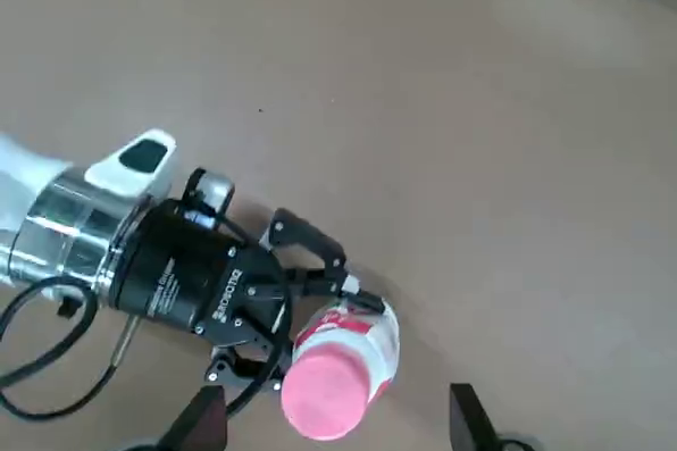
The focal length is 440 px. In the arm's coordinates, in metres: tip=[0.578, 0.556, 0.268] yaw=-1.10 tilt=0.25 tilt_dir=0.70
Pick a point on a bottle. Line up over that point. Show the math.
Bottle: at (344, 366)
Spot straight below the gripper: (357, 360)
Error right in the image ≈ -0.006 m
Error up in the image ≈ -0.003 m
Image right, in the arm's axes = (cos(yaw), sin(yaw)) = (cos(-1.10), sin(-1.10)) = (0.454, -0.891)
Image up, in the arm's axes = (-sin(yaw), cos(yaw)) = (0.891, 0.454)
Move = error right × image right + error up × image up = -0.006 × (0.454, -0.891) + (-0.003) × (0.891, 0.454) = (-0.005, 0.004) m
Target = tip + move = (0.578, 0.556) + (-0.005, 0.004) = (0.573, 0.560) m
Distance to move = √((-0.005)² + 0.004²) = 0.006 m
Lined up before the move (within 0.02 m)? 0.006 < 0.02, so yes
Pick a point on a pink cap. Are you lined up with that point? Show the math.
Pink cap: at (326, 384)
Spot straight below the gripper: (357, 360)
Error right in the image ≈ -0.015 m
Error up in the image ≈ -0.012 m
Image right, in the arm's axes = (cos(yaw), sin(yaw)) = (cos(-1.10), sin(-1.10)) = (0.454, -0.891)
Image up, in the arm's axes = (-sin(yaw), cos(yaw)) = (0.891, 0.454)
Move = error right × image right + error up × image up = -0.015 × (0.454, -0.891) + (-0.012) × (0.891, 0.454) = (-0.018, 0.008) m
Target = tip + move = (0.578, 0.556) + (-0.018, 0.008) = (0.560, 0.564) m
Distance to move = √((-0.018)² + 0.008²) = 0.01970 m
Lined up (within 0.02 m)? 0.01970 < 0.02, so yes
